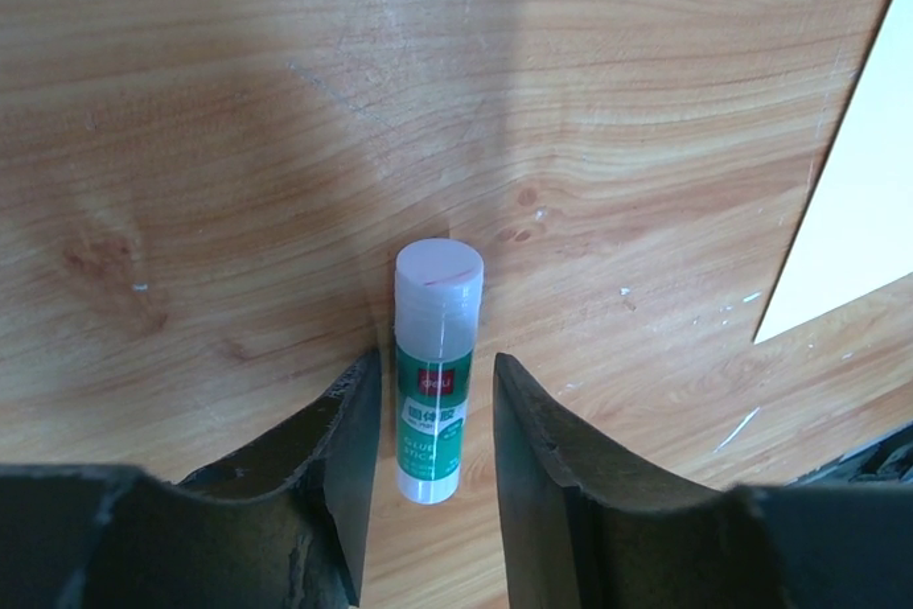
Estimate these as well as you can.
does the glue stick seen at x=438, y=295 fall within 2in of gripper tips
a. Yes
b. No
a
